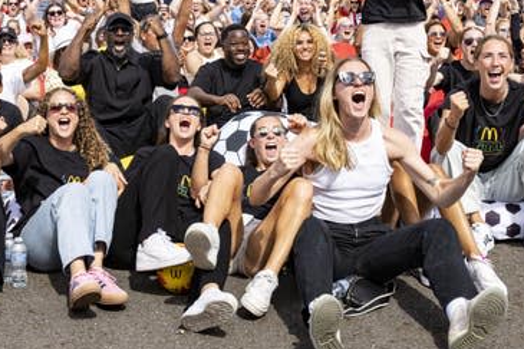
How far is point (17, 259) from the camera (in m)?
4.80
